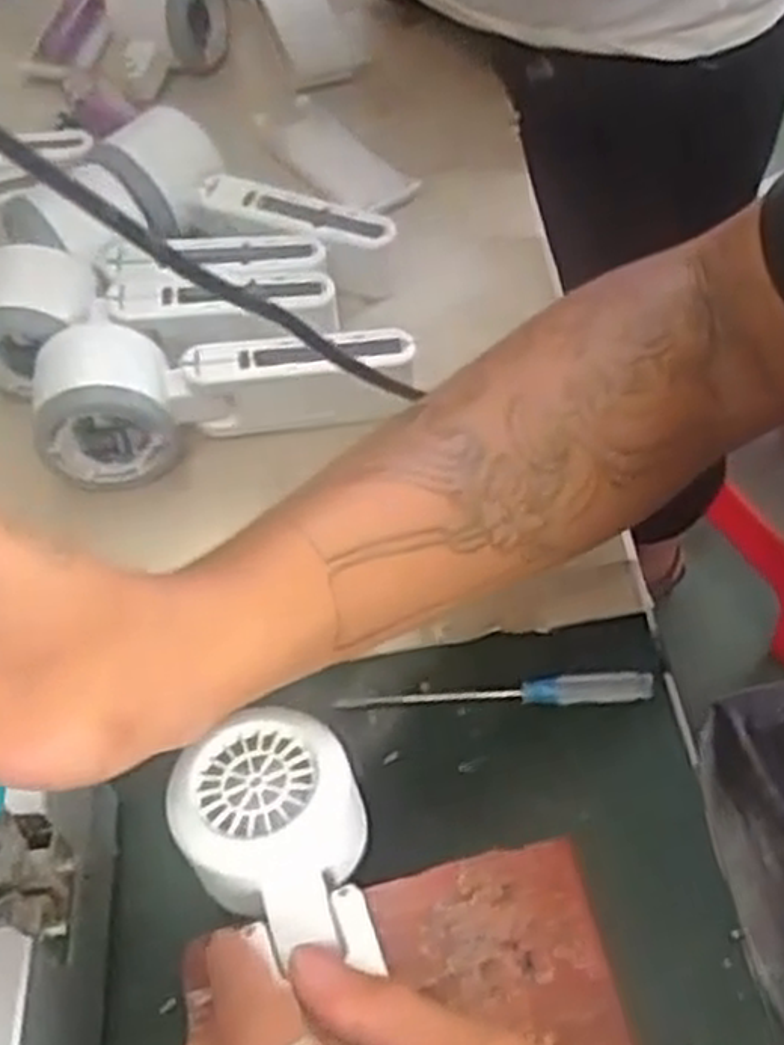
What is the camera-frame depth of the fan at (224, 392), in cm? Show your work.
Opposite edges: (32, 404), (404, 404)
Actual size across the line of sight ≈ 17.0 cm
Apparent size = 404 − 32 = 372 px
Focal length ≈ 1120 px
Depth = focal length × actual size / apparent size = 1120 × 17.0 / 372 = 51.2 cm
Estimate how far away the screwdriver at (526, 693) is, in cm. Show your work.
Opposite edges: (334, 707), (655, 685)
Actual size across the line of sight ≈ 13.0 cm
Apparent size = √((655 − 334)² + (707 − 685)²) = 322 px
Depth = focal length × actual size / apparent size = 1120 × 13.0 / 322 = 45.2 cm
